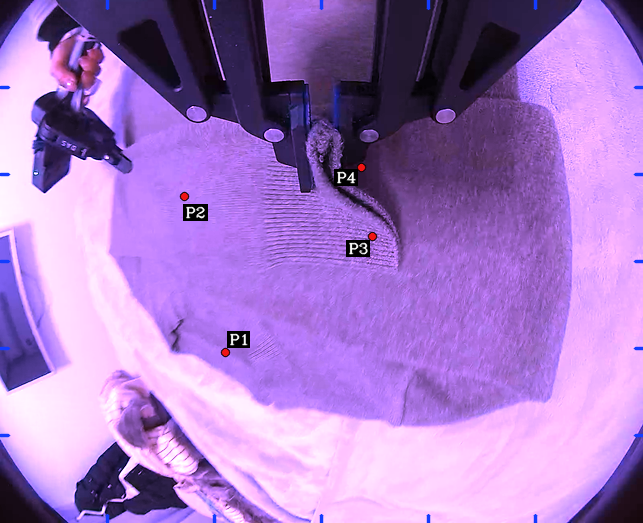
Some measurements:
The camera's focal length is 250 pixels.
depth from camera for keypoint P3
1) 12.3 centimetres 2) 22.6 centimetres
1

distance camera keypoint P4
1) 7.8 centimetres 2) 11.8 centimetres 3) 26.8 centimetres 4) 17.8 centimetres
2

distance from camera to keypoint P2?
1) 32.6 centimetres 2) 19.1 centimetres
2

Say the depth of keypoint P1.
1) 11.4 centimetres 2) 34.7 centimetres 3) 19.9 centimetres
3

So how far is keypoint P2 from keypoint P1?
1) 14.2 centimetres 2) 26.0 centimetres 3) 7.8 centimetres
1

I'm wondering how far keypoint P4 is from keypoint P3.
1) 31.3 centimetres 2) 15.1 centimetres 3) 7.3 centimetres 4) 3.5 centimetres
4

